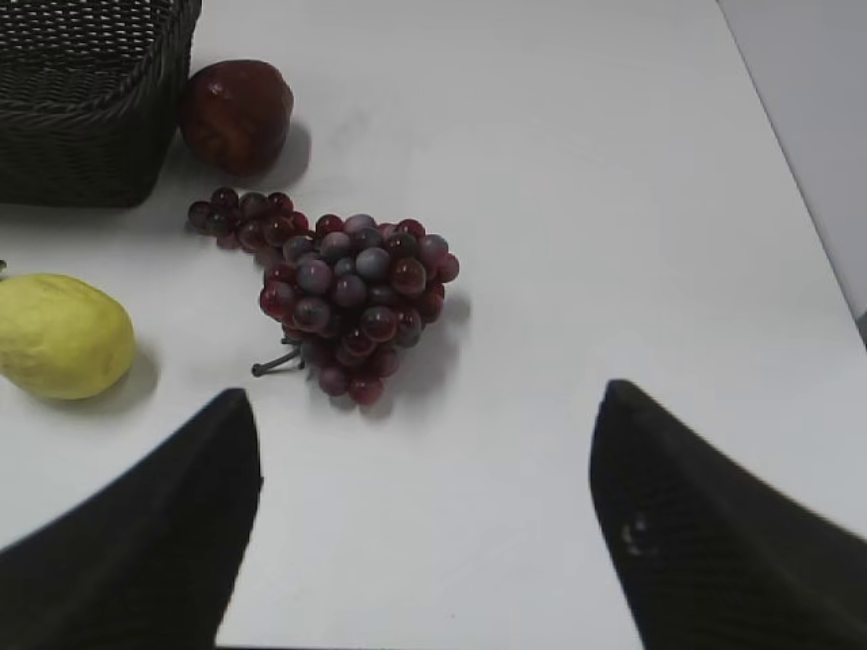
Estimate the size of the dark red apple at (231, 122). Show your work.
Real size ≈ 7.6 cm
Endpoints: (217, 168), (253, 59)
Size in the image = √((253 - 217)² + (168 - 59)²) = 115 px
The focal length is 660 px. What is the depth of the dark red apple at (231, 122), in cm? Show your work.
Depth = focal length × real size / size in the image = 660 × 7.6 / 115 = 43.6 cm
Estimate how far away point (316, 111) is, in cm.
51.2
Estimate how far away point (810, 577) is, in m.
0.07
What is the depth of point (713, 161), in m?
0.49
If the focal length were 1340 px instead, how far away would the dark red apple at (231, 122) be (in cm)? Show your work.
Depth = focal length × real size / size in the image = 1340 × 7.6 / 115 = 88.6 cm
